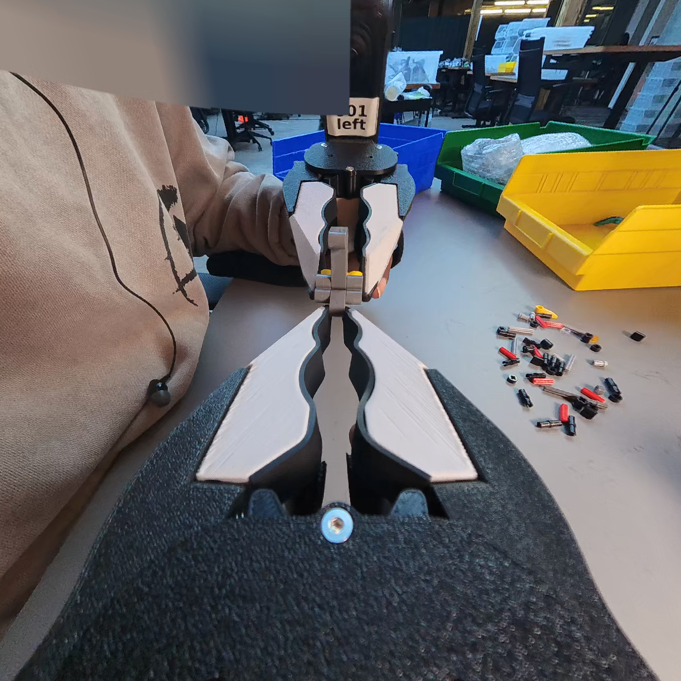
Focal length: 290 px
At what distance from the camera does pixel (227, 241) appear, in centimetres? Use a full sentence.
The estimated depth of pixel (227, 241) from the camera is 35.4 cm.
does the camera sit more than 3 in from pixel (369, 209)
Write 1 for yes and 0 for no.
1
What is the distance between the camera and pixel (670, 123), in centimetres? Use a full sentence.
Seen from the camera, pixel (670, 123) lies at a depth of 380.3 cm.
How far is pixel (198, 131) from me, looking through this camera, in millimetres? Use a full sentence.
The range from the camera to pixel (198, 131) is 320 mm.
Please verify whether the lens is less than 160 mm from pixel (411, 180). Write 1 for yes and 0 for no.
0
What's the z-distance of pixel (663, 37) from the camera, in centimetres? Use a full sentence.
The depth of pixel (663, 37) is 377.2 cm.
